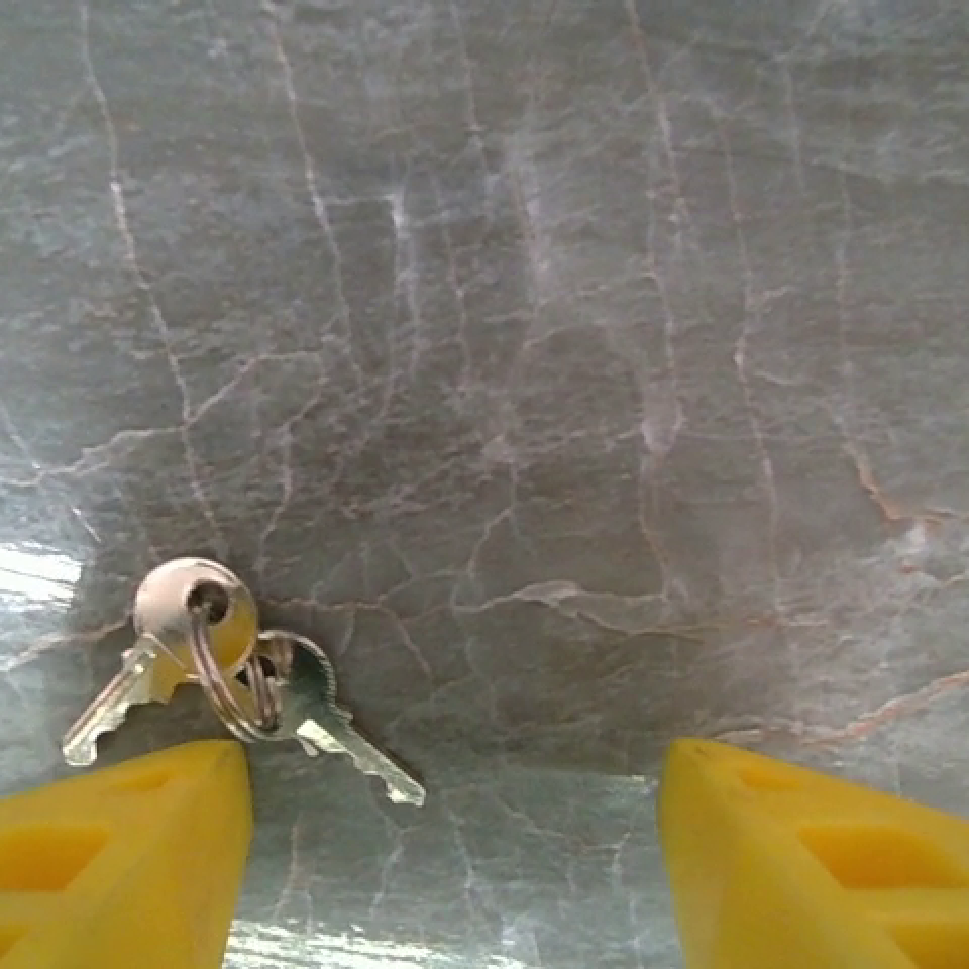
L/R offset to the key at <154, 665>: Left: 3.4 cm
